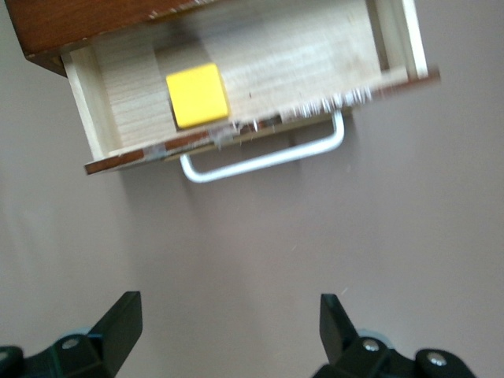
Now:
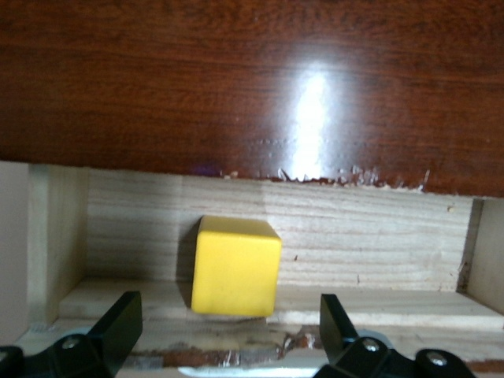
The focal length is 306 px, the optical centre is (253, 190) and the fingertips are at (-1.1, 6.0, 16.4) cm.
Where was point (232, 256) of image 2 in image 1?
[188, 84]
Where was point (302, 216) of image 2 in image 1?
[243, 65]
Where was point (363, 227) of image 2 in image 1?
[289, 57]
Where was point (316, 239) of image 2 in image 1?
[259, 77]
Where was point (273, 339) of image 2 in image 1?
[232, 124]
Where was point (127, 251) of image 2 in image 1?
[143, 127]
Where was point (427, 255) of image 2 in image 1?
[347, 61]
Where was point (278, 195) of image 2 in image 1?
[220, 56]
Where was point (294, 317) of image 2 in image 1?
[248, 117]
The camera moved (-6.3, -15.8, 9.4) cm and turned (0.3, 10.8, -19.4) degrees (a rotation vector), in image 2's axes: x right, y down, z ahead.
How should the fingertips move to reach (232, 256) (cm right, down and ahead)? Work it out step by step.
Match in image 1: (188, 84)
Lens distortion: small
Corrected for the turn = (188, 84) rotated by (-0.3, -10.8, 19.4) degrees = (168, 55)
Disparity in y = 55 - 256 = -201 px
Pixels from centre = 55 - 190 = -135 px
Depth = (focal length * move down - pixels from centre * move ahead) / disparity = (306 * (-15.8) - (-135) * 9.4) / (-201) = (-4834.8 - (-1269)) / (-201) = -3565.8 / (-201) = 17.7 cm
Right of the camera = (x - centre x) * depth / focal length = (232 - 253) * 17.7 / 306 = -1.2 cm
Down from the camera = (y - centre y) * depth / focal length = (256 - 190) * 17.7 / 306 = 3.8 cm
From the fingertips = (right, down, depth) - fingertips = (-1.2, 3.8, 17.7) - (-1.1, 6.0, 16.4) = (-0.1, -2.2, 1.3) cm
Between the fingers? no
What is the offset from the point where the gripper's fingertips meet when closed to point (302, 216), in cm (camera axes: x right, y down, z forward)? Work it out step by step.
Match in image 1: (243, 65)
Lens distortion: small
Corrected for the turn = (243, 65) rotated by (-0.3, -10.8, 19.4) degrees = (228, 60)
Disparity in y = 60 - 216 = -156 px
Pixels from centre = 60 - 190 = -130 px
Depth = (focal length * move down - pixels from centre * move ahead) / disparity = (306 * (-15.8) - (-130) * 9.4) / (-156) = (-4834.8 - (-1222)) / (-156) = -3612.8 / (-156) = 23.2 cm
Right of the camera = (x - centre x) * depth / focal length = (302 - 253) * 23.2 / 306 = 3.7 cm
Down from the camera = (y - centre y) * depth / focal length = (216 - 190) * 23.2 / 306 = 2.0 cm
From the fingertips = (right, down, depth) - fingertips = (3.7, 2.0, 23.2) - (-1.1, 6.0, 16.4) = (4.8, -4.0, 6.8) cm
Between the fingers? no
